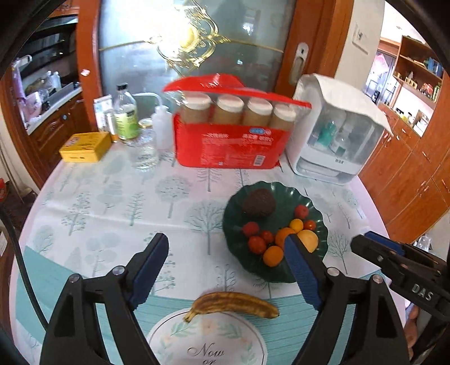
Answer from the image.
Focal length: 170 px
- If your gaze crosses the photo side to side and lands on the brown avocado seen at [259, 203] later than the white lidded appliance seen at [337, 135], which edge is it heading toward, right or left?
(A) left
(B) right
- A
- First claim: the spotted banana seen at [233, 305] is nearer the camera than the white lidded appliance seen at [337, 135]. Second claim: the white lidded appliance seen at [337, 135] is nearer the camera than the spotted banana seen at [233, 305]. Which is true, the first claim or the second claim?
(A) the second claim
(B) the first claim
- B
- Dragging a cursor across the photo from the right edge to the left edge, which would it pass first, the brown avocado seen at [259, 203] or the white lidded appliance seen at [337, 135]?
(A) the brown avocado
(B) the white lidded appliance
- B
- To lose sight of the dark green scalloped plate seen at [315, 212] as quickly as possible by panning, which way should the camera go, left or right?
(A) left
(B) right
- A
- When handing tools across in bottom-to-top image order, which of the brown avocado seen at [259, 203] or the spotted banana seen at [233, 305] passes over first?
(A) the spotted banana
(B) the brown avocado
- A
